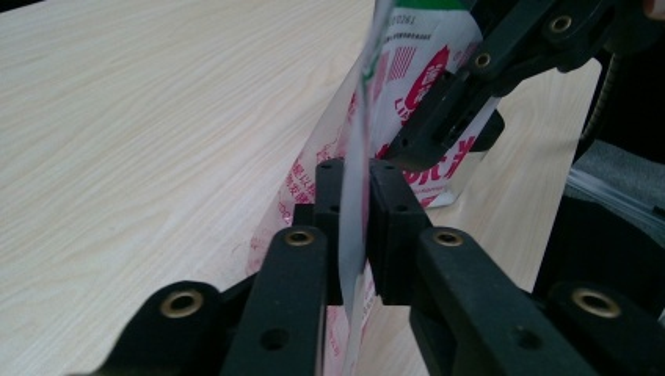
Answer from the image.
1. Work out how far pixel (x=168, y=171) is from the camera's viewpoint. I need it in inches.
10.4 in
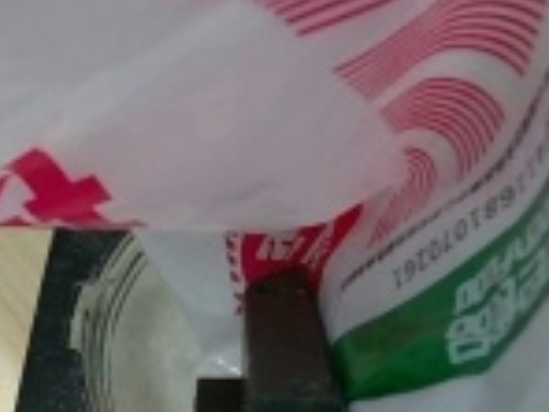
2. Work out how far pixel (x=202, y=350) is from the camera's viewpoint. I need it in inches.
5.0 in
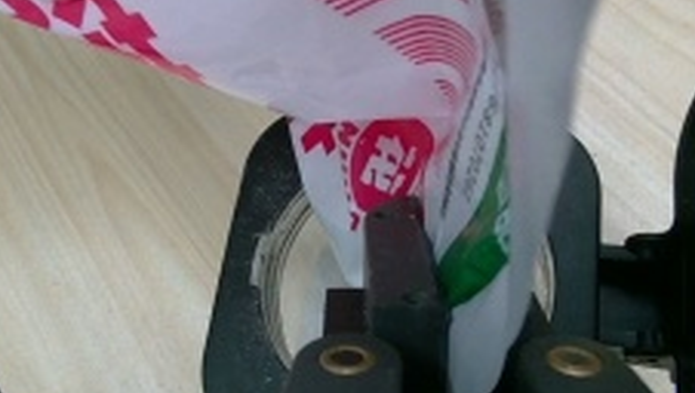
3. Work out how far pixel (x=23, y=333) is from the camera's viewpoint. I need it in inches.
9.0 in
